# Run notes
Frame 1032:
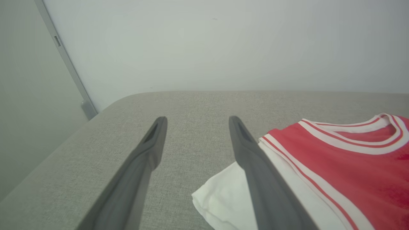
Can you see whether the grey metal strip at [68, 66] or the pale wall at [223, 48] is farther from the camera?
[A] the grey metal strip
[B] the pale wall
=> A
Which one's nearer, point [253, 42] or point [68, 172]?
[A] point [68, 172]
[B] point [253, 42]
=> A
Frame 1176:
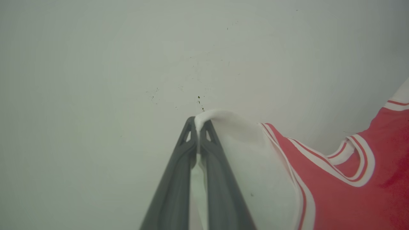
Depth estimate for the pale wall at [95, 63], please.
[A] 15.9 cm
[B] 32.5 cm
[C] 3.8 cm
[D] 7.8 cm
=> B
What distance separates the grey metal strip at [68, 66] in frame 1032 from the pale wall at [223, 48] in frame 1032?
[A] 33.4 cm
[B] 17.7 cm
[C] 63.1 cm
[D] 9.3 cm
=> C
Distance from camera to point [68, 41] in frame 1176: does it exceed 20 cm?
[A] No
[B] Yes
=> B
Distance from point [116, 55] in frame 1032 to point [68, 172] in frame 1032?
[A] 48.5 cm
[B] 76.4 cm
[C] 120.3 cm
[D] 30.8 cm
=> A
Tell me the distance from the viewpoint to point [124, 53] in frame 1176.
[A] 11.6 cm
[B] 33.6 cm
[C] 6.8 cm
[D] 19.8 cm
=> B
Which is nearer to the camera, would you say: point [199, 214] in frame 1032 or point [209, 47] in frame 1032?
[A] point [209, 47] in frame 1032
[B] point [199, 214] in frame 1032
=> B
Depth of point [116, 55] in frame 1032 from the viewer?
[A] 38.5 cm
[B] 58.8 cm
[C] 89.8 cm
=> B
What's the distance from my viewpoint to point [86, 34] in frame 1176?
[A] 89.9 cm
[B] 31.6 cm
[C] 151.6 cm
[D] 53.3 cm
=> B
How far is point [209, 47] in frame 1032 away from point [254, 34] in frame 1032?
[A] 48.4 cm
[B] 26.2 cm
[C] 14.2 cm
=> C
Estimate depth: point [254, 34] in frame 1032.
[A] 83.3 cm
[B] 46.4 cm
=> B
